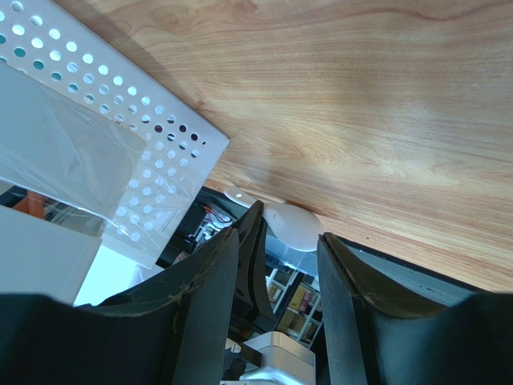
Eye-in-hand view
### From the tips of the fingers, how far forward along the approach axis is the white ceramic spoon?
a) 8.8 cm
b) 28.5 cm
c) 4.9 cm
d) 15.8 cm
a) 8.8 cm

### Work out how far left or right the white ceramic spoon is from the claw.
right 1.6 cm

